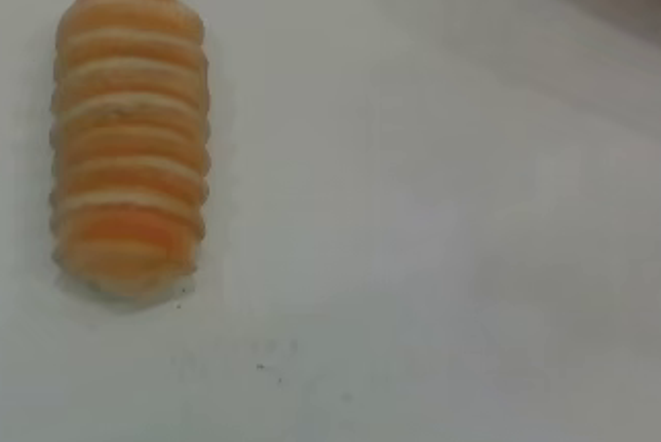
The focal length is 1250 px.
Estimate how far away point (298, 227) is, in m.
0.514
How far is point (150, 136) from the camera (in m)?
0.489
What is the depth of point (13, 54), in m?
0.570
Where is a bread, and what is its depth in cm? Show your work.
Location: (130, 101)
Edge pixels: (52, 138), (206, 138)
Apparent size = 206 - 52 = 154 px
Actual size ~ 6.2 cm
Distance from the camera = focal length * actual size / apparent size = 1250 * 6.2 / 154 = 50.3 cm
